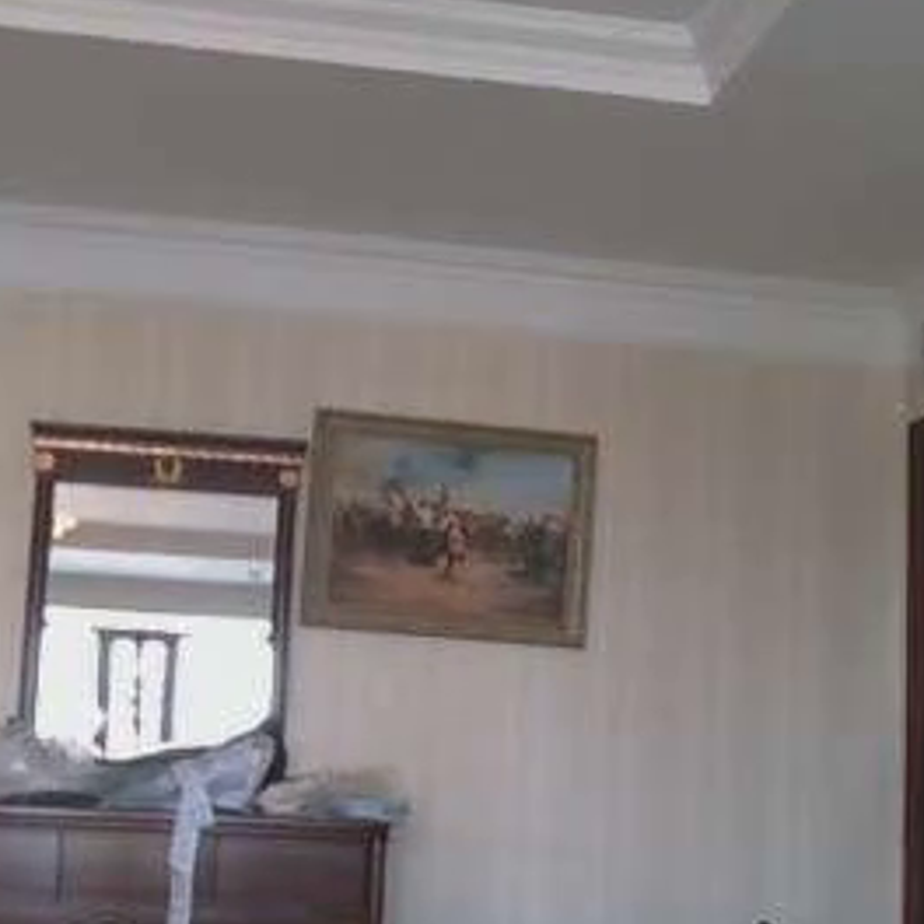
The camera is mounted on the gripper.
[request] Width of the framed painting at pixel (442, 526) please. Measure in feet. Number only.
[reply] 2.7
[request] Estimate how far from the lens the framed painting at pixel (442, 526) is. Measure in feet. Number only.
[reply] 12.8
